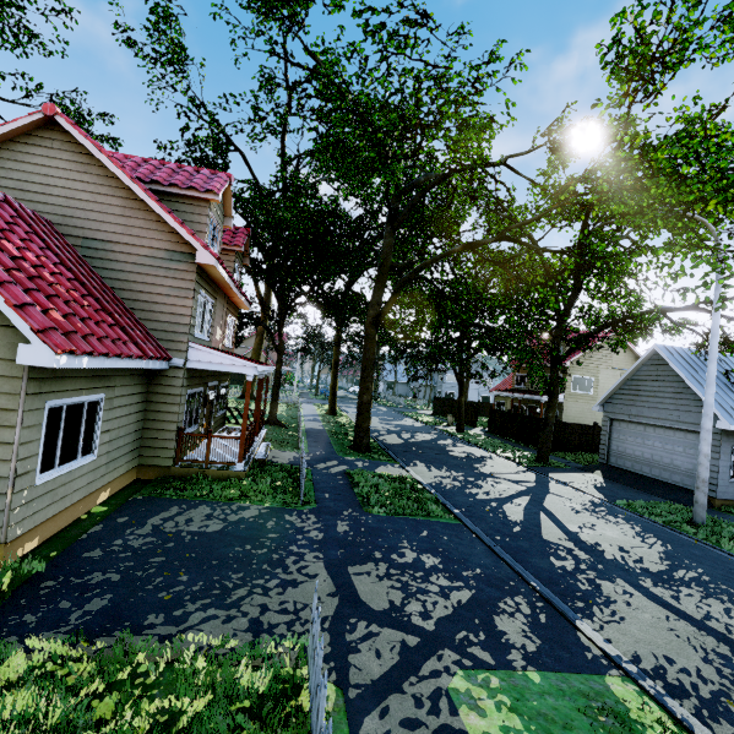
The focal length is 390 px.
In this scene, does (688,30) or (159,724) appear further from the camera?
(688,30)

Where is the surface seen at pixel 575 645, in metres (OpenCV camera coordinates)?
(3.14, 4.20, 5.98)

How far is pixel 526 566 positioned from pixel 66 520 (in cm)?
940

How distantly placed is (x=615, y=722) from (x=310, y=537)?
5.61 meters

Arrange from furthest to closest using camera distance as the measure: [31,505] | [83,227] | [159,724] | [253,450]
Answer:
[253,450] → [83,227] → [31,505] → [159,724]

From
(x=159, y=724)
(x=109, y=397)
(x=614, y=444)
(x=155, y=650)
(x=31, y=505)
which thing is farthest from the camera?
(x=614, y=444)

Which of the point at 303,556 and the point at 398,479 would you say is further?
the point at 398,479

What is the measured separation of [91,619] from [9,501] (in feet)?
7.86

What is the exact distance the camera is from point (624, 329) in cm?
2074

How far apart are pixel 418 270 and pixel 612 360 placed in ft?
79.0

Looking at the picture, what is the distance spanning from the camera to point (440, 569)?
7751 millimetres

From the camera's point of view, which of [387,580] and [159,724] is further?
[387,580]

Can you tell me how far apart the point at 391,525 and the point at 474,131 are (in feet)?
47.2

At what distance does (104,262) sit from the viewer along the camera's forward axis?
10.6 m

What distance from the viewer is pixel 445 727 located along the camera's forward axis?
4143mm

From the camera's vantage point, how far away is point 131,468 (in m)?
10.4

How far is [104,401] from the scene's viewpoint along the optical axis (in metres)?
8.39

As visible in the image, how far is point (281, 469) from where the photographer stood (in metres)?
13.3

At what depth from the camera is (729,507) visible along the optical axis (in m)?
15.3

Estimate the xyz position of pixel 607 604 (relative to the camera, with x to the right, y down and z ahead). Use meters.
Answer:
(4.43, 4.39, 7.33)

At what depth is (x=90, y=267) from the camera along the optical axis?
10.2 m

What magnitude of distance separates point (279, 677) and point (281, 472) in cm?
864

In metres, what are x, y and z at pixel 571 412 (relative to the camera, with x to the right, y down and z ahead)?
(16.67, 3.70, 32.23)
